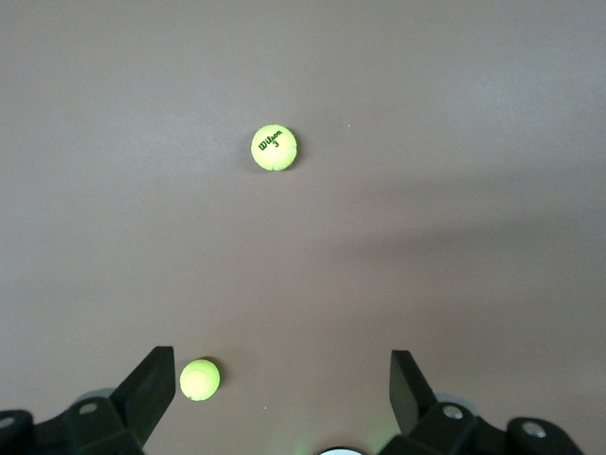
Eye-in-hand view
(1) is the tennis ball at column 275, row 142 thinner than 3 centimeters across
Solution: Nope.
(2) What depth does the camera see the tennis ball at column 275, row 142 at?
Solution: About 53.3 centimeters.
